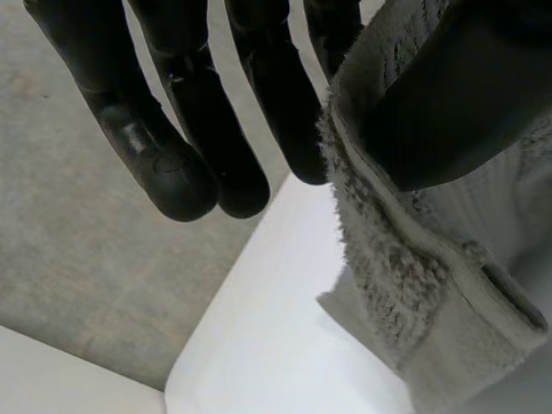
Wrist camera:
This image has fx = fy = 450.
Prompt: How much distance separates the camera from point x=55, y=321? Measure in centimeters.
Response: 70.4

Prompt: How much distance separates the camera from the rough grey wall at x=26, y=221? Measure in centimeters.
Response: 68.2

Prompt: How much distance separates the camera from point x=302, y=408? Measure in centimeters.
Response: 39.1

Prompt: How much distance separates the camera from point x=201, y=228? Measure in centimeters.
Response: 75.6

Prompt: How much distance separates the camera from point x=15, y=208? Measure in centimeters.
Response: 67.7

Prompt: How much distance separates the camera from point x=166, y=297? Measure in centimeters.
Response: 74.9

